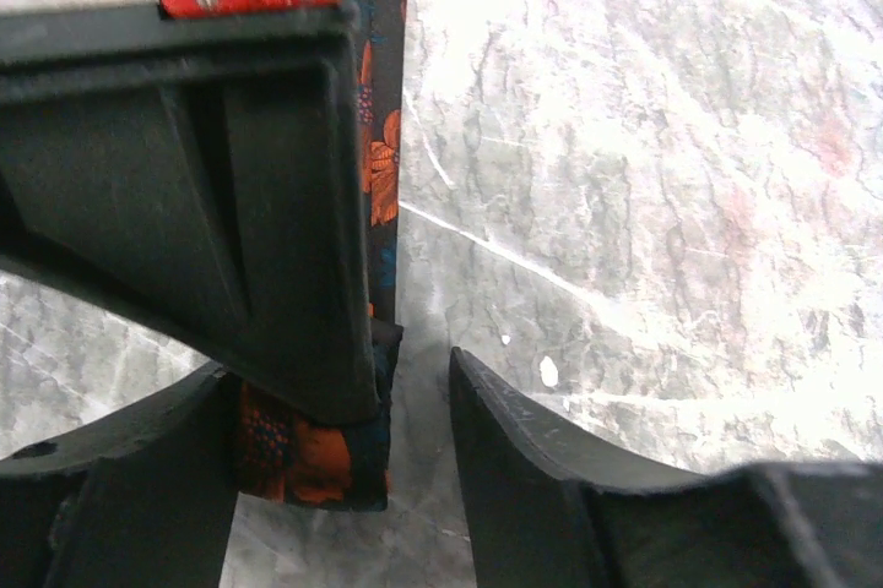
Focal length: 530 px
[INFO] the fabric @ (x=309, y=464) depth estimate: 5 inches
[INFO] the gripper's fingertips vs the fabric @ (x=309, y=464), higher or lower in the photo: higher
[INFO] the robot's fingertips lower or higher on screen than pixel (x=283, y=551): higher
